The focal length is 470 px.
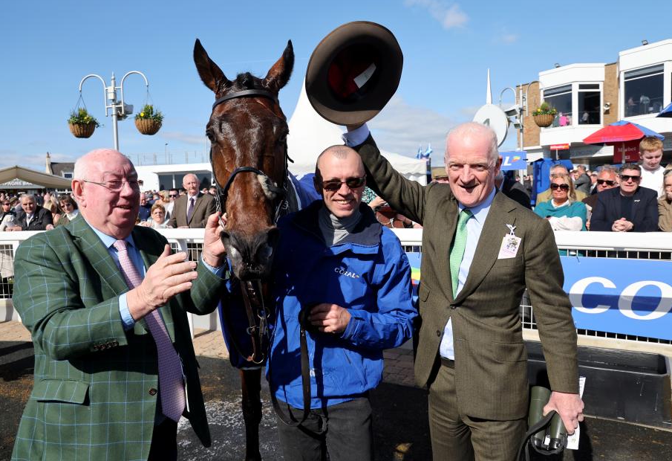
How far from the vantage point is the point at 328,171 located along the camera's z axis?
6.94 ft

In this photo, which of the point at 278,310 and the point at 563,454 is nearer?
the point at 278,310

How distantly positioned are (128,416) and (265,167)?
4.06 ft

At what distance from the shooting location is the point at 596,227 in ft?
17.1

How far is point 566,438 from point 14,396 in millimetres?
5098

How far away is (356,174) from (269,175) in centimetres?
48

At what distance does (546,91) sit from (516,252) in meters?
34.4

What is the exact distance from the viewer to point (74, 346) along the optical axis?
64.6 inches

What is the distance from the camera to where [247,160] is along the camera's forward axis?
2246 millimetres

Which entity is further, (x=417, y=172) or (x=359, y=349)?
(x=417, y=172)

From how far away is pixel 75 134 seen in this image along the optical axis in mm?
10750

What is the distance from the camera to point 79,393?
1.77 meters

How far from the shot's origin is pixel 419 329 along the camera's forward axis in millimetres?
2335

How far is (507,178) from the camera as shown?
12.7 feet

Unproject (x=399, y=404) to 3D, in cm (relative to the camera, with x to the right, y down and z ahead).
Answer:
(59, 162, 435)

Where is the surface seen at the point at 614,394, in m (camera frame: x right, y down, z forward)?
(2.33, 1.37, 3.91)

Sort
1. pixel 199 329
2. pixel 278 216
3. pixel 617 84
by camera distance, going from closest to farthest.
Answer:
pixel 278 216 < pixel 199 329 < pixel 617 84

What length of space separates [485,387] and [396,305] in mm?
518

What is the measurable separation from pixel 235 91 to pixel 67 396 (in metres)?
1.69

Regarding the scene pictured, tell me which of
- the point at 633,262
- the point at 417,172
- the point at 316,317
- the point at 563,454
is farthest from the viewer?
the point at 417,172

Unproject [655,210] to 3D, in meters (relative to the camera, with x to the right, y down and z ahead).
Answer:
(3.42, -0.21, 5.00)

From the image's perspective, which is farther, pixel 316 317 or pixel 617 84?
pixel 617 84

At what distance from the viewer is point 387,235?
7.27 feet
